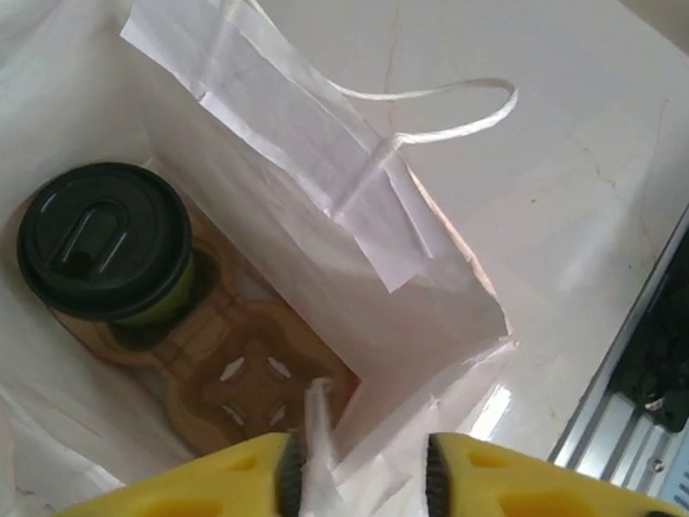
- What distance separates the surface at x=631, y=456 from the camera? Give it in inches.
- 17.3 in.
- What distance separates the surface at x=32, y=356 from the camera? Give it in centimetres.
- 25.0 cm.
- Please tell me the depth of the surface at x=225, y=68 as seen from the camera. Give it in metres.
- 0.201 m.
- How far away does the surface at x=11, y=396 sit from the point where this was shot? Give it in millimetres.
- 162 mm.
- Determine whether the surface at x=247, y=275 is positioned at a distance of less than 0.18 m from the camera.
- No.
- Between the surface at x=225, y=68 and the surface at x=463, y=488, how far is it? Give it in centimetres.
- 17.5 cm.
